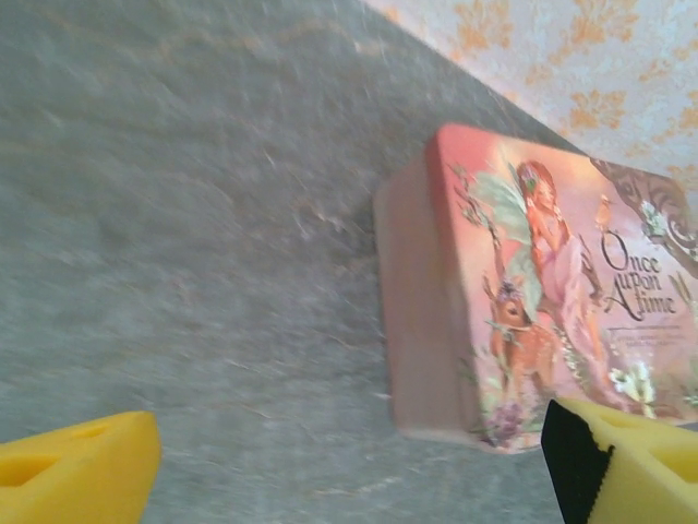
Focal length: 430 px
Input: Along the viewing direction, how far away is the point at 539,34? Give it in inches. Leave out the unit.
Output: 14.5
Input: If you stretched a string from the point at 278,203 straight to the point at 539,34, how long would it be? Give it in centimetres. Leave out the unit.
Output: 27.8
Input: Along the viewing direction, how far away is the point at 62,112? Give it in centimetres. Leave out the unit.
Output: 24.1
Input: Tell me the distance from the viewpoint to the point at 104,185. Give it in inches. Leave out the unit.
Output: 9.4
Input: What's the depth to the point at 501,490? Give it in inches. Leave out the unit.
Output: 11.3
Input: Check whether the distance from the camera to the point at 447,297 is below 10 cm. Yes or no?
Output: no
